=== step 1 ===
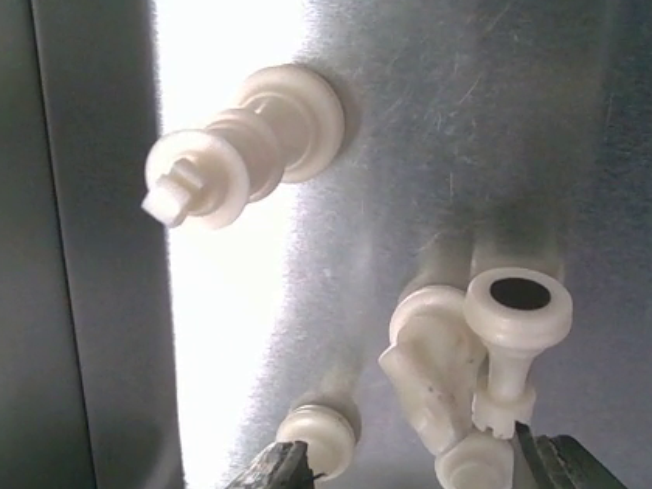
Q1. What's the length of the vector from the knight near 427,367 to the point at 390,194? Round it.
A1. 3 centimetres

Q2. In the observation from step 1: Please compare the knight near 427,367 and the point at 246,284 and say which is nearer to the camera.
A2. The knight near 427,367

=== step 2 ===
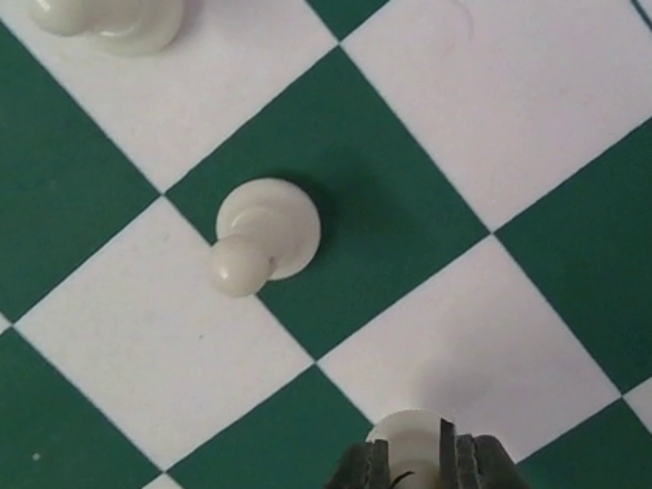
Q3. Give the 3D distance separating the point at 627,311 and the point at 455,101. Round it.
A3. 4 centimetres

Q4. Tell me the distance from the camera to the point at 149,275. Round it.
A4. 11 centimetres

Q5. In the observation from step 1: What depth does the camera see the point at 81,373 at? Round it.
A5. 15 centimetres

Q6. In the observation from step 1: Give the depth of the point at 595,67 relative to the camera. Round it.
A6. 10 centimetres

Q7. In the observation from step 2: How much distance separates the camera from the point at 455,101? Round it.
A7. 10 centimetres

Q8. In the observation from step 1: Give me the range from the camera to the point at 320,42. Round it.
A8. 11 centimetres

